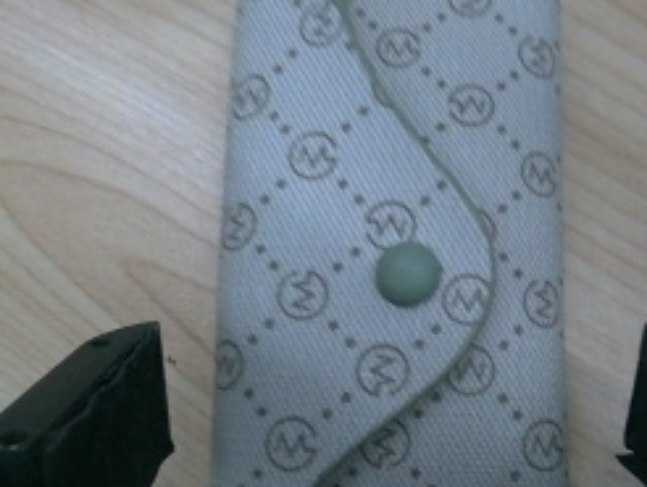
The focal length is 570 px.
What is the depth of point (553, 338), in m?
0.099
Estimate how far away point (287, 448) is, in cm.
9.2
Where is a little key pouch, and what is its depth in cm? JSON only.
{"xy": [393, 261], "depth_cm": 9.3}
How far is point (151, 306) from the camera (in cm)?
12.0
